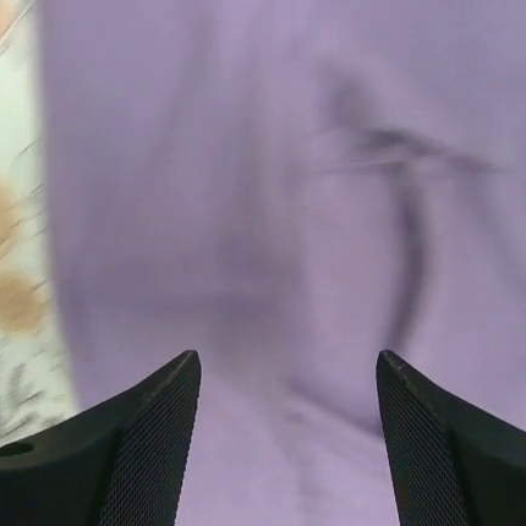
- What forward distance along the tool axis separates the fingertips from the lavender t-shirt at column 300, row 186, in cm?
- The lavender t-shirt at column 300, row 186 is 9.7 cm ahead.
